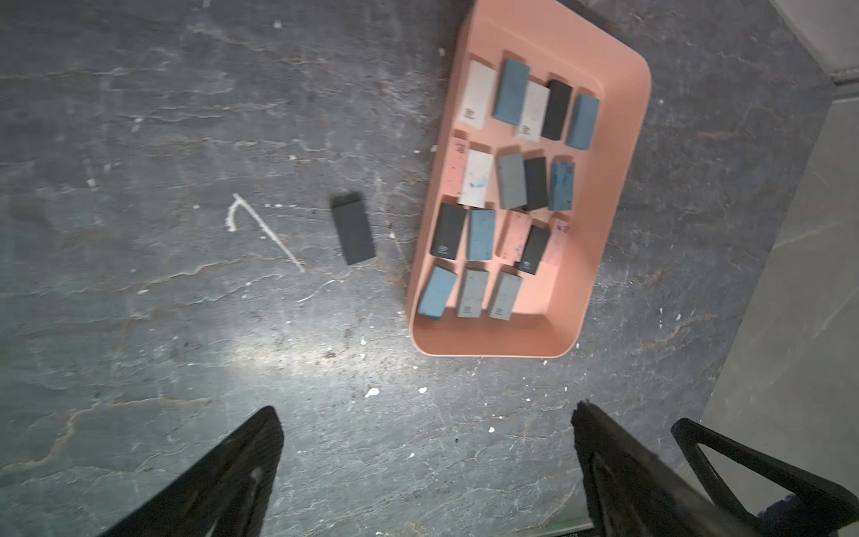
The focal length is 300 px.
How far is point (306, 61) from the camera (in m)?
0.207
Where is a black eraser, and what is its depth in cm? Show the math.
Location: (451, 213)
Opposite edges: (442, 257), (454, 205)
Size in pixels = √((454 - 442)² + (257 - 205)²) = 53 px
Real size ≈ 4.4 cm
Distance = focal length · real size / size in pixels = 300 · 4.4 / 53 = 24.9 cm
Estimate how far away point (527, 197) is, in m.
0.279
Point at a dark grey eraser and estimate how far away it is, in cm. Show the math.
Location: (469, 304)
Opposite edges: (467, 317), (477, 269)
Size in pixels = √((477 - 467)² + (317 - 269)²) = 49 px
Real size ≈ 4.5 cm
Distance = focal length · real size / size in pixels = 300 · 4.5 / 49 = 27.6 cm
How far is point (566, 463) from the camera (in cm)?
41.2
